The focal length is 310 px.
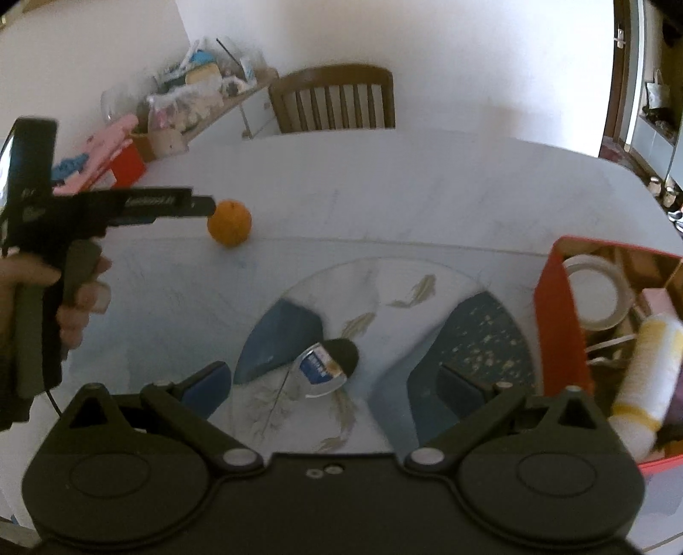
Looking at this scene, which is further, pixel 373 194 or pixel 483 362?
pixel 373 194

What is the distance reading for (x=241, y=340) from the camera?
0.276 m

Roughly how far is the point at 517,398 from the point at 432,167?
15.40 inches

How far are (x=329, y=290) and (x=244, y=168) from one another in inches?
12.95

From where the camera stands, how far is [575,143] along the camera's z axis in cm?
86.0

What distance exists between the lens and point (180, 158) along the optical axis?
633 millimetres

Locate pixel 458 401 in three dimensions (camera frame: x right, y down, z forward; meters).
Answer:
(0.045, 0.039, 0.105)

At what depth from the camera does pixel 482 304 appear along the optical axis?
254 millimetres

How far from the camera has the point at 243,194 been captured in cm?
44.4

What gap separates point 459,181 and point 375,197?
0.114 metres

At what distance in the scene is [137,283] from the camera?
0.365m

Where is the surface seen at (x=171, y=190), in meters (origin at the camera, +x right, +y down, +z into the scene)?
(-0.109, -0.069, 0.186)

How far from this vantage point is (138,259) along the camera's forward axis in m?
0.399

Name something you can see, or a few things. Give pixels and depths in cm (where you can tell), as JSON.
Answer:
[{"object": "white tube", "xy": [649, 372]}, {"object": "orange", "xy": [229, 222], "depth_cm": 33.9}, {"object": "tape roll", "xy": [596, 293], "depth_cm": 19.1}, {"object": "small bottle", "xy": [329, 365], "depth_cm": 22.8}, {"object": "red tray", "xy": [555, 308], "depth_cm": 19.4}]

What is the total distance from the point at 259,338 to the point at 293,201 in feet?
0.675

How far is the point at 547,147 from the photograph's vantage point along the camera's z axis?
405mm

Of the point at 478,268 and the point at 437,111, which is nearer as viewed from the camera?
the point at 478,268

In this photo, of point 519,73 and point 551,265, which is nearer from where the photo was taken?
point 551,265
